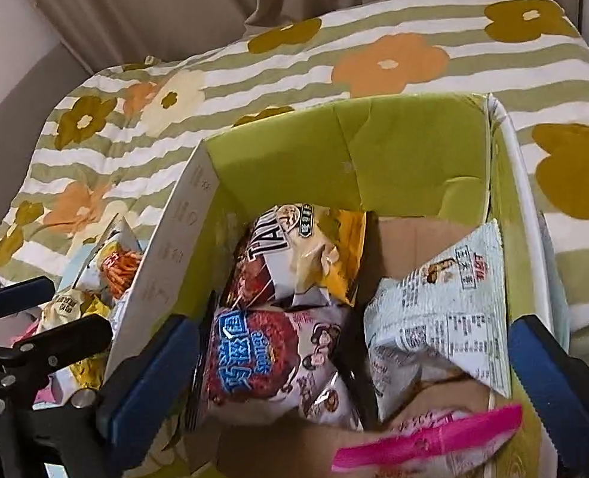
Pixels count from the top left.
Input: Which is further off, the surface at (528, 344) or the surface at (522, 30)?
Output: the surface at (522, 30)
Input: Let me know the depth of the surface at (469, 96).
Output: 22.6 centimeters
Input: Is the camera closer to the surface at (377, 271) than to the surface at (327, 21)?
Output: yep
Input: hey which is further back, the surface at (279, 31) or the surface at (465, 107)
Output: the surface at (279, 31)
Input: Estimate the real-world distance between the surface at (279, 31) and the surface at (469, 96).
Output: 105.8 centimeters
